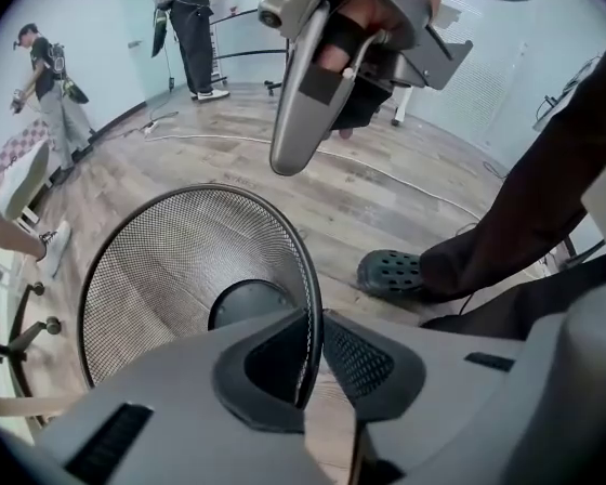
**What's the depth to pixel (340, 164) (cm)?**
59.8 centimeters.

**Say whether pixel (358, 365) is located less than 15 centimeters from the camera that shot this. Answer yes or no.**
Yes.

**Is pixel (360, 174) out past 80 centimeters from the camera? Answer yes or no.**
No.

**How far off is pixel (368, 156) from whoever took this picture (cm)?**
64.1 centimeters.

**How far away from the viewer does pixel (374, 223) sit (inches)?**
17.9 inches.

